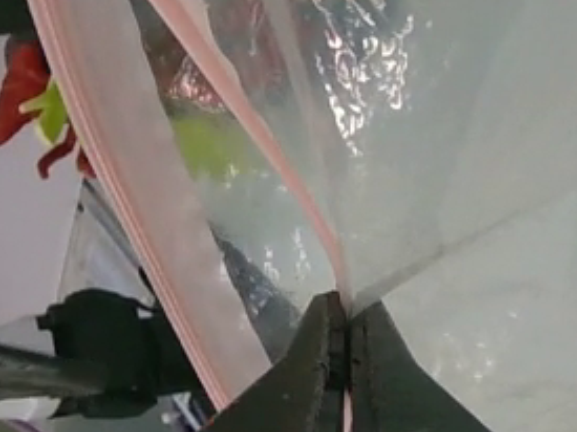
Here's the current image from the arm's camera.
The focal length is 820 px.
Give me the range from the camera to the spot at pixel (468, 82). 40.3 cm
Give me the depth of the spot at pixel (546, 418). 41.4 cm
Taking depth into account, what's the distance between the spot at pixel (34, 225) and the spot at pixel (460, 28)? 63.0 cm
